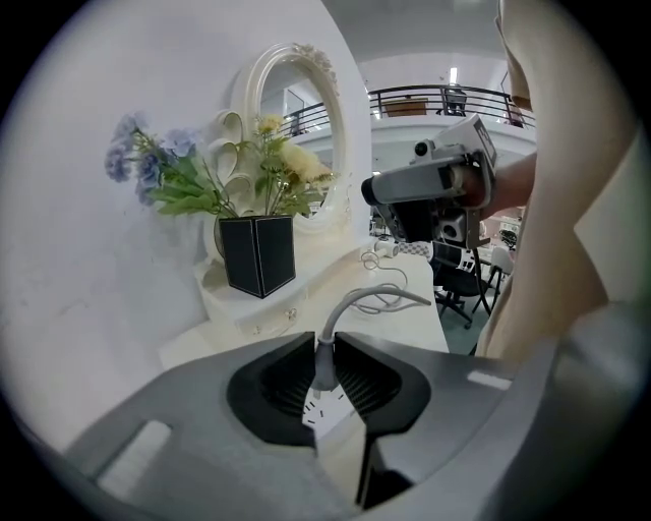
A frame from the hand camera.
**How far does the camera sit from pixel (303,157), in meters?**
0.256 meters or so.

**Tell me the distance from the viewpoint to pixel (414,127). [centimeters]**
Estimated at 241.4 centimeters.

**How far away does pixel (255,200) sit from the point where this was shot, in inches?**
I'd say 10.9 inches.

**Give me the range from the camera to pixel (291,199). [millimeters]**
I'd estimate 300 millimeters.

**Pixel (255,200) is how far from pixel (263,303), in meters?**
Around 0.197 meters, point to point.

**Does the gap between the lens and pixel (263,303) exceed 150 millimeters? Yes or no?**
Yes.

